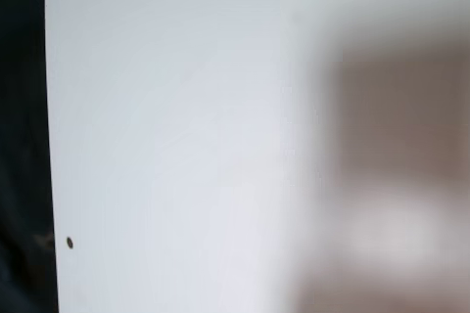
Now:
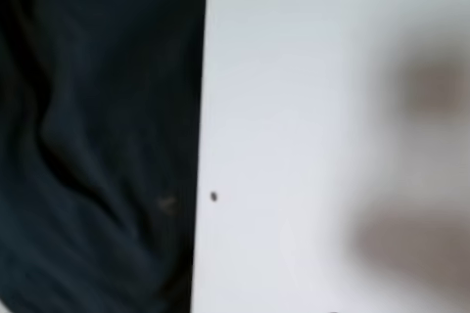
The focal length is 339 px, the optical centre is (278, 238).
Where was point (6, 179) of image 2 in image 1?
out of view
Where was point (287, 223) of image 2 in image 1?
[139, 285]
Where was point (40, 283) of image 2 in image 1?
out of view
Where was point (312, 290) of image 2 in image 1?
out of view
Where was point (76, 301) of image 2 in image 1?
out of view
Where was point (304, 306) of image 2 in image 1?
out of view
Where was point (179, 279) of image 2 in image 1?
out of view
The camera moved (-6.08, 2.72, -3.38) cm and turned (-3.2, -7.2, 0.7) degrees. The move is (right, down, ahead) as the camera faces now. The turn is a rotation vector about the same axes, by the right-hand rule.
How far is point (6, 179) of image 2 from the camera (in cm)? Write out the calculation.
Match in image 1: out of view, so can't triangulate
Depth ≈ 41.9 cm
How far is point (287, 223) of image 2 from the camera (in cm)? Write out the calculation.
Match in image 1: (139, 285)
Lens distortion: small
Without the rotation = (139, 285) rotated by (3.2, 7.2, -0.7) degrees = (188, 266)
Parallax in x = 188 - 287 = -99 px
Pixels from centre = 188 - 278 = -90 px
Depth = (focal length * move right - pixels from centre * move ahead) / parallax = (339 * (-6.08) - (-90) * (-3.38)) / (-99) = (-2061.12 - 304.2) / (-99) = -2365.32 / (-99) = 23.9 cm
